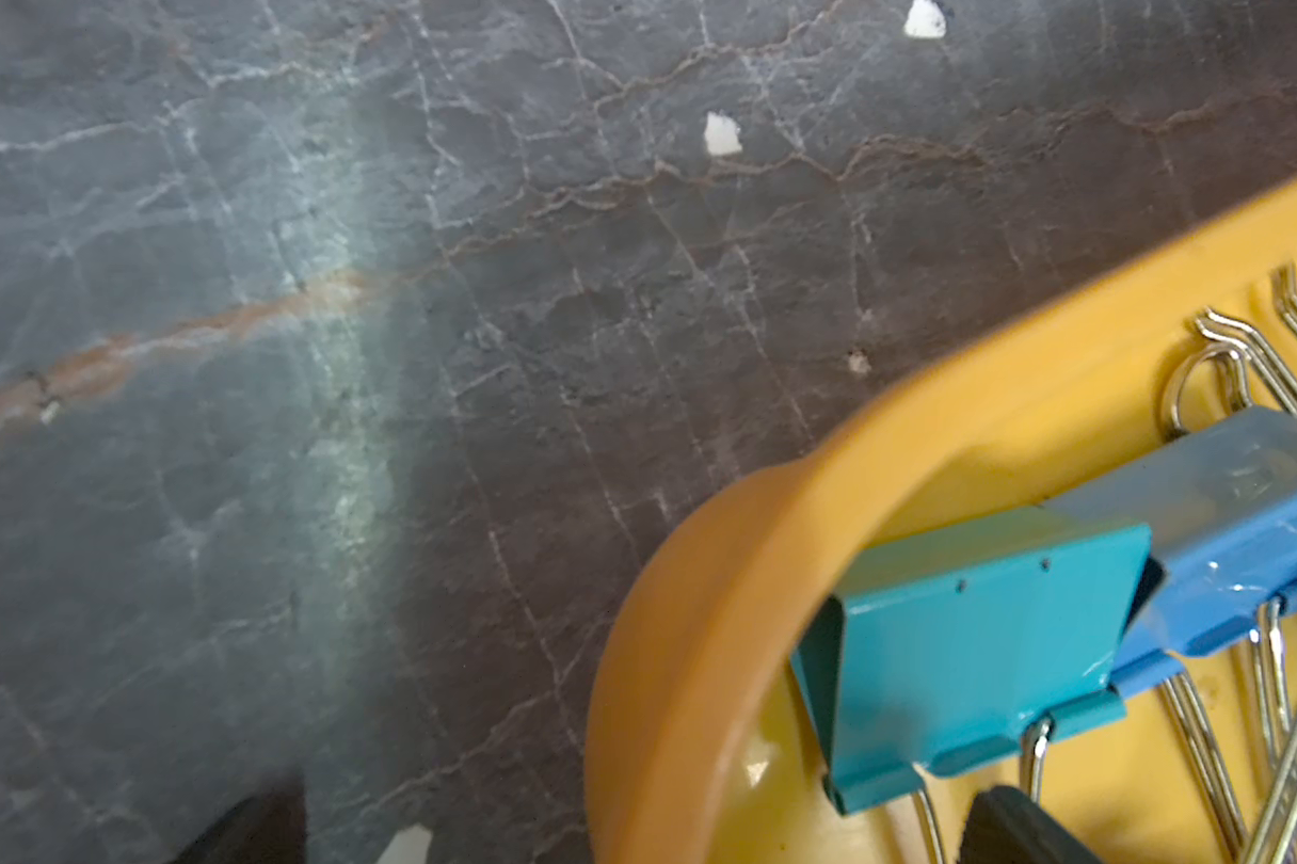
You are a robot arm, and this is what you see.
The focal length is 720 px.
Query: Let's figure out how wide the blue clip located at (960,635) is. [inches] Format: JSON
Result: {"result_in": 2}
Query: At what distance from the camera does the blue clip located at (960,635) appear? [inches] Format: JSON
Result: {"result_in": 4}
